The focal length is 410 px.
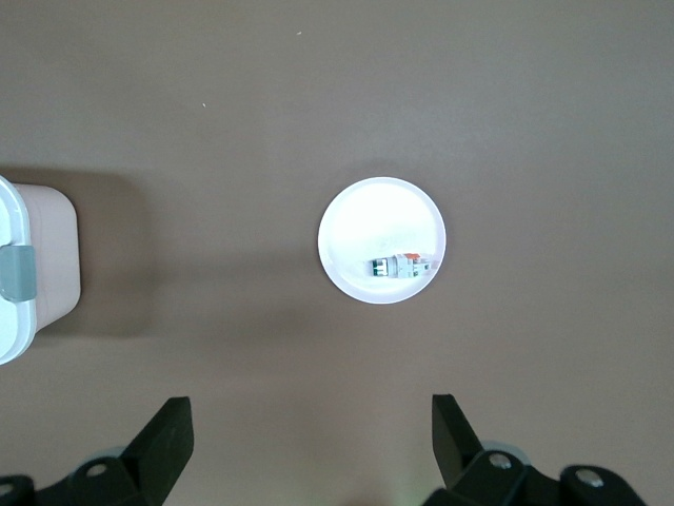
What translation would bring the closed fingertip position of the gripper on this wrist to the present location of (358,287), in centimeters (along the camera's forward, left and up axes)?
(44.5, -3.9, 1.1)

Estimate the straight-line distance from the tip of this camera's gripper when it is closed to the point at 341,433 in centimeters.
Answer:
54.2

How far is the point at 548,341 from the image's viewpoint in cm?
62.7

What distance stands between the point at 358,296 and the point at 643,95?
19.46 inches

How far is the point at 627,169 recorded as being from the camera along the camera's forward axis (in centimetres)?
58.6

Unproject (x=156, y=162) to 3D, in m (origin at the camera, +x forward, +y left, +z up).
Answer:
(0.594, 0.268, 0.134)

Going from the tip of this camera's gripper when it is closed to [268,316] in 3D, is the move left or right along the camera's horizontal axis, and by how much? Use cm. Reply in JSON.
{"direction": "left", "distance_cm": 9.9}

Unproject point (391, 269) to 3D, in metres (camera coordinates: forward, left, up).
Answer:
(0.584, -0.074, -0.021)

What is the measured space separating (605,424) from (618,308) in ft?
0.630

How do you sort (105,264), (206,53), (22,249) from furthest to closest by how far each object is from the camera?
(105,264) → (206,53) → (22,249)

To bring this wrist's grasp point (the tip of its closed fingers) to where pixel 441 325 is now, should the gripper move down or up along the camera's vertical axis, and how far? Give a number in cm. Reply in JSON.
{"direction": "down", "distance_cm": 4.8}

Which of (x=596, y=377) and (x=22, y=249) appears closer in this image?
(x=22, y=249)

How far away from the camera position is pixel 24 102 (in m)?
0.583

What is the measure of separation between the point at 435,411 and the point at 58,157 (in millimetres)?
660

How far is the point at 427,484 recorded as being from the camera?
668 mm

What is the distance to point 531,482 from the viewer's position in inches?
3.95

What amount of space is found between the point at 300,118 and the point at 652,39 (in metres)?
0.498

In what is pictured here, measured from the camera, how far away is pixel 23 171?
0.597 metres

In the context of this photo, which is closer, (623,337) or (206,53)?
(206,53)

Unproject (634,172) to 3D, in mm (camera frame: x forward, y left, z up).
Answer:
(586, -429, 119)

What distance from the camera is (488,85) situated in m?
0.571

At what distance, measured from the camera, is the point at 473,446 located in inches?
4.44

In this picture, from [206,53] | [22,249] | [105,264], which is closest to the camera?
[22,249]

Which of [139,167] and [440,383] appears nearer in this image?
[139,167]

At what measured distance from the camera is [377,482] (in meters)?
0.668

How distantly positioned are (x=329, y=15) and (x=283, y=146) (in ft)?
0.619

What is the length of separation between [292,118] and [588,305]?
52.4 centimetres
